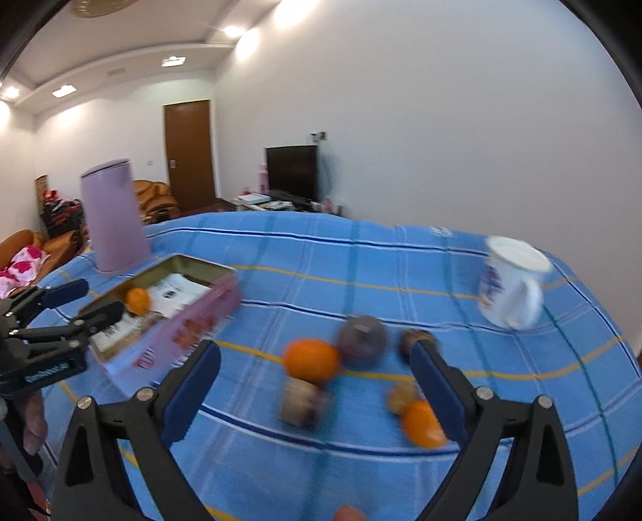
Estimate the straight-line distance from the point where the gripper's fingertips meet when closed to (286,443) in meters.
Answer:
0.096

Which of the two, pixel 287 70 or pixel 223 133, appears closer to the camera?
pixel 287 70

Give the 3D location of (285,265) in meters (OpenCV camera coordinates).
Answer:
(-0.046, -0.014, 0.389)

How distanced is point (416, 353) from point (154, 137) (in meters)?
4.706

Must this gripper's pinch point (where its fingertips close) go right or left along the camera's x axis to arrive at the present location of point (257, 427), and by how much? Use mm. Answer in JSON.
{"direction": "left", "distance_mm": 46}

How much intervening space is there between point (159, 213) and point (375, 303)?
3510mm

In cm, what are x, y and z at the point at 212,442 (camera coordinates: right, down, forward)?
(-7.8, 12.9, 14.5)

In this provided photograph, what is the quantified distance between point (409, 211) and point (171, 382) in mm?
1489

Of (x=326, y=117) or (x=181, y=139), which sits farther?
(x=181, y=139)

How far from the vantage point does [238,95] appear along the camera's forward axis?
259.9 cm

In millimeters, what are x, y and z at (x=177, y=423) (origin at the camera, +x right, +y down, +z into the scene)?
(-45, 49, 61)

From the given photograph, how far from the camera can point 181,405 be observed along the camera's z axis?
0.066 meters

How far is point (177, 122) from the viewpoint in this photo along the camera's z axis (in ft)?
10.476

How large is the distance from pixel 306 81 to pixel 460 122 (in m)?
1.386

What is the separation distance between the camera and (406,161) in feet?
4.110

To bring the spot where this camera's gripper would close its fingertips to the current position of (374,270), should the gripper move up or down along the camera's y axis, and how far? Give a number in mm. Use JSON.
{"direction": "up", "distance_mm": 42}

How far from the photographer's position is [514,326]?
0.227 m

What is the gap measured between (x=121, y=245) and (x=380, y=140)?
4.827 feet

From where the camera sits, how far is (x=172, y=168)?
3515 mm

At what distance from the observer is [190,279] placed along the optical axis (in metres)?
0.363

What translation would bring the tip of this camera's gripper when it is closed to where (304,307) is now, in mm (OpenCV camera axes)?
(-12, 4, 170)

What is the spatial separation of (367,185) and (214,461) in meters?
1.661

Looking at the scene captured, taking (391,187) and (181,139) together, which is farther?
(181,139)

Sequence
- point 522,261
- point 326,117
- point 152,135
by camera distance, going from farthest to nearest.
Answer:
point 152,135 → point 326,117 → point 522,261

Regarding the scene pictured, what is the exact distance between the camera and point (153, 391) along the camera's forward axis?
0.063 meters

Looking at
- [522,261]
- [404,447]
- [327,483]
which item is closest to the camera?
[327,483]

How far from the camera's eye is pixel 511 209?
2.814 ft
